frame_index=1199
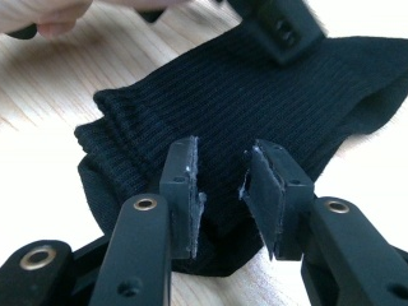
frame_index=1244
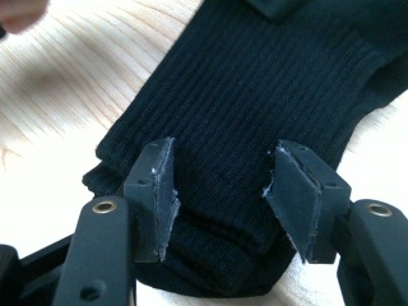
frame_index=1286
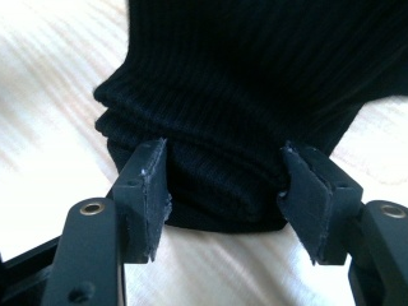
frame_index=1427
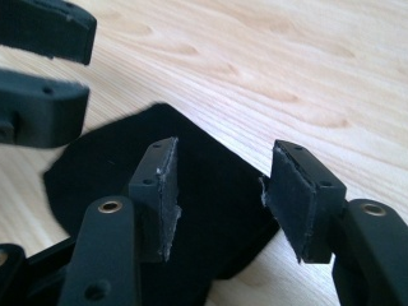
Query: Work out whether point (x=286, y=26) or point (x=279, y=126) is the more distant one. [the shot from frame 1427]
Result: Point (x=286, y=26).
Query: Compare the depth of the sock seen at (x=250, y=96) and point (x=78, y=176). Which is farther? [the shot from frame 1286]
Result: Point (x=78, y=176).
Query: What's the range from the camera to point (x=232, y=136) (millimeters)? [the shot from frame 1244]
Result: About 104 millimetres.
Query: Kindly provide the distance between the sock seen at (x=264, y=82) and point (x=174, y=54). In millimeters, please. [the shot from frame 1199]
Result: About 63 millimetres.
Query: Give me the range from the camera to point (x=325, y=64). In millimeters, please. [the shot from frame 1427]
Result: About 191 millimetres.
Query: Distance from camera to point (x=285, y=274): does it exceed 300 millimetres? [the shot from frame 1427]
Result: No.
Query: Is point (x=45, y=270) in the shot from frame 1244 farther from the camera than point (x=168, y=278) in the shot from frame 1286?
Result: No.
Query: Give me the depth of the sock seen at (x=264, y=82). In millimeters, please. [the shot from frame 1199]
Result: About 127 millimetres.
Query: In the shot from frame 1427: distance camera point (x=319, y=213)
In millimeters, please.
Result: About 66 millimetres.
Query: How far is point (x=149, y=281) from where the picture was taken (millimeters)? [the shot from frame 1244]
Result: About 92 millimetres.
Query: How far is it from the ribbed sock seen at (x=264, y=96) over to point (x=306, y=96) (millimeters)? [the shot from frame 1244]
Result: About 16 millimetres.
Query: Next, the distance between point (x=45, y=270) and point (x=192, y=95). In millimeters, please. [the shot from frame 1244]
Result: About 73 millimetres.
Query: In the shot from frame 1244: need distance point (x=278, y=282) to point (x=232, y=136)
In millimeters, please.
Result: About 52 millimetres.
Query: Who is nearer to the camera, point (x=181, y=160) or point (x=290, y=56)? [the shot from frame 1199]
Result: Point (x=181, y=160).
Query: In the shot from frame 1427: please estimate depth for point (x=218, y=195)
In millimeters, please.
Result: About 118 millimetres.
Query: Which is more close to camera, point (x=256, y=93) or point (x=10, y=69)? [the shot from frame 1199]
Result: Point (x=256, y=93).
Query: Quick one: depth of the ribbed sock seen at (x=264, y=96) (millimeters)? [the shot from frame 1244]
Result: About 107 millimetres.
